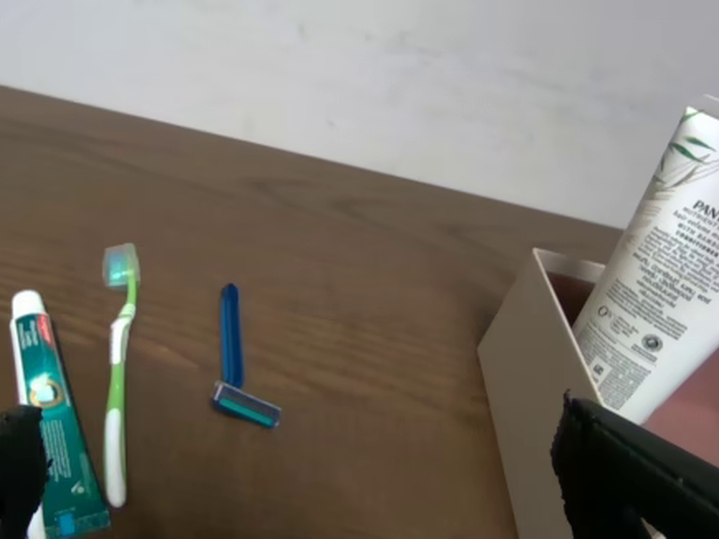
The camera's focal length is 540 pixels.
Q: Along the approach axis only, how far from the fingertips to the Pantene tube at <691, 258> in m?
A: 0.137 m
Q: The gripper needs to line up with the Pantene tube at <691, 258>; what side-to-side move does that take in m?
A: 0.177 m to the right
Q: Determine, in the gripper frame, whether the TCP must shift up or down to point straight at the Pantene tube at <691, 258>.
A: down
